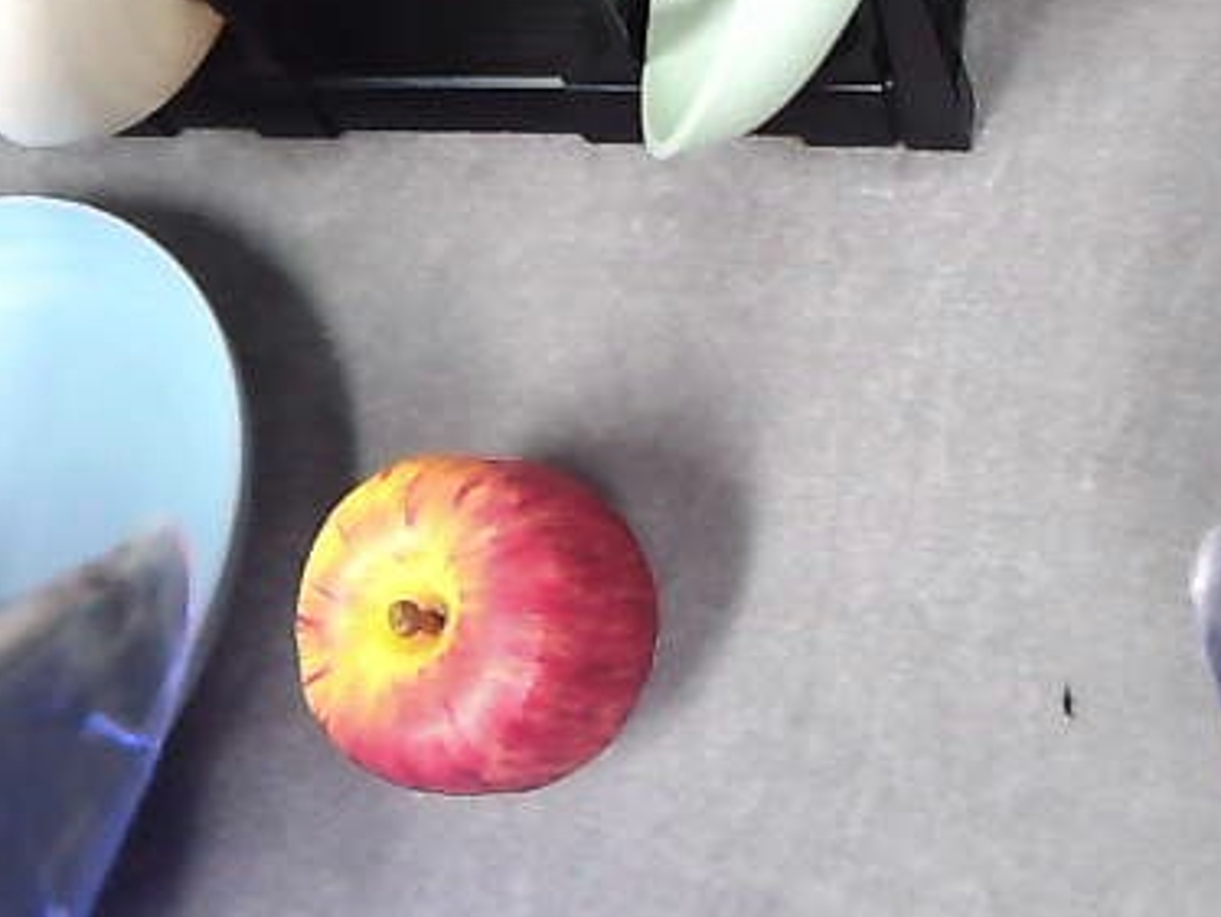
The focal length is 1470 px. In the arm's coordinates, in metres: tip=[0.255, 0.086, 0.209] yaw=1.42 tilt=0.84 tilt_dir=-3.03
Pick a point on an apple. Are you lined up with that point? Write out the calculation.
Apple: pixel (478, 598)
Going straight down, the gripper lands at: (955, 795)
Gap right in the image ~ -0.084 m
Gap up in the image ~ 0.032 m
Image right, in the arm's axes = (cos(yaw), sin(yaw)) = (cos(1.42), sin(1.42)) = (0.150, 0.989)
Image up, in the arm's axes = (-sin(yaw), cos(yaw)) = (-0.989, 0.150)
Move = gap right * image right + gap up * image up = -0.084 * (0.150, 0.989) + 0.032 * (-0.989, 0.150) = (-0.044, -0.078) m
New position = tip + move = (0.255, 0.086) + (-0.044, -0.078) = (0.211, 0.008) m
Distance to move = sqrt((-0.044)**2 + (-0.078)**2) = 0.090 m
Lined up (within 0.02 m)? 0.090 >= 0.02, so no
